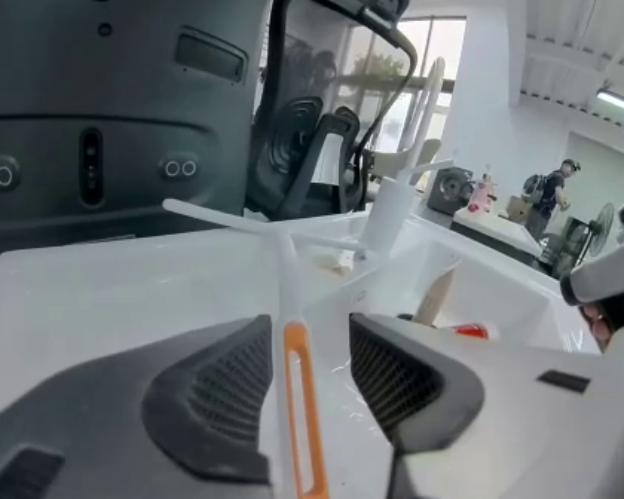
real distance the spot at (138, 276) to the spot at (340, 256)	22.7 cm
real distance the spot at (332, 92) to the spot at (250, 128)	34.9 cm
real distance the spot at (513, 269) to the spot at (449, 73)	503.5 cm
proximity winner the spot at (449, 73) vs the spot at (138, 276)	the spot at (138, 276)
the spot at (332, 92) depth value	54.8 cm
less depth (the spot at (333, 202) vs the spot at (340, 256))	the spot at (340, 256)
